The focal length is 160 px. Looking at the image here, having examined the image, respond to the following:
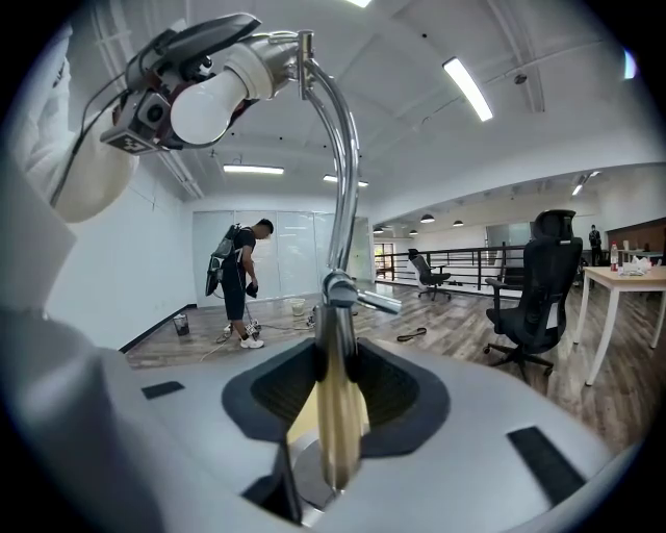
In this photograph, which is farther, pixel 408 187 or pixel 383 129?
pixel 408 187

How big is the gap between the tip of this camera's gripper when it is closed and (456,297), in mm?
3696

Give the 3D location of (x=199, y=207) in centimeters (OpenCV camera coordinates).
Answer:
(-345.1, -140.9, 321.9)

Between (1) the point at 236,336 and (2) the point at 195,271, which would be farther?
(2) the point at 195,271

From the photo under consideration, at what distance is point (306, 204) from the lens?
4.57 metres

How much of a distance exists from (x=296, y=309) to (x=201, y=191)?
3.56 meters

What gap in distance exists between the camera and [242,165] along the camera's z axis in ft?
8.51

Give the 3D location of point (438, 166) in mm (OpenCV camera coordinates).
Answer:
(2553, -2330, 3038)

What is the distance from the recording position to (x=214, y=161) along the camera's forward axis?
113.26 inches

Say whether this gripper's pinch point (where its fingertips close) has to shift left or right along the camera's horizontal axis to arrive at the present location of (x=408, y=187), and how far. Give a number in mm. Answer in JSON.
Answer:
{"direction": "right", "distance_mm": 2154}

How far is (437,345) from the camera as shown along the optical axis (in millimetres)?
1368

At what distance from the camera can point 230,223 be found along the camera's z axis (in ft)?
11.84

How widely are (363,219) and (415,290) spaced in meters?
3.03

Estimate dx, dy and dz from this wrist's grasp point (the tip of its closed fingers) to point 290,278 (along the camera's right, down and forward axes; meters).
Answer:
(-1.195, 0.409, 4.271)

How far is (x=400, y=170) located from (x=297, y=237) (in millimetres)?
3674

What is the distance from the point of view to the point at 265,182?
158.11 inches

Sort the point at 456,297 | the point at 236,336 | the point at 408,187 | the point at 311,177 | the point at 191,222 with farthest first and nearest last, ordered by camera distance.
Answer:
the point at 311,177
the point at 408,187
the point at 191,222
the point at 456,297
the point at 236,336

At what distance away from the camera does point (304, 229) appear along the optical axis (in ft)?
15.00

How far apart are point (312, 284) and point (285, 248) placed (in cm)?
133.0

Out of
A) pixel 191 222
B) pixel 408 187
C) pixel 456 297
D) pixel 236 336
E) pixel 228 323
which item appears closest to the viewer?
pixel 236 336

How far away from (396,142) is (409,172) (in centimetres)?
97.4

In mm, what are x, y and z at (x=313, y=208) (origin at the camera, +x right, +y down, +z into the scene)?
(-593, -1645, 4669)

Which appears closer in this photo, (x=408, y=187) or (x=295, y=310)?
(x=295, y=310)

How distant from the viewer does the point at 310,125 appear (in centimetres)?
271.8

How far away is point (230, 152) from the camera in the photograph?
9.520ft

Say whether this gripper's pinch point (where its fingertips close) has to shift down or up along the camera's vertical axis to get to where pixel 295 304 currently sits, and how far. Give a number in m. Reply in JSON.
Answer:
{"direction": "down", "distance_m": 0.735}

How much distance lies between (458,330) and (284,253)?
4.16m
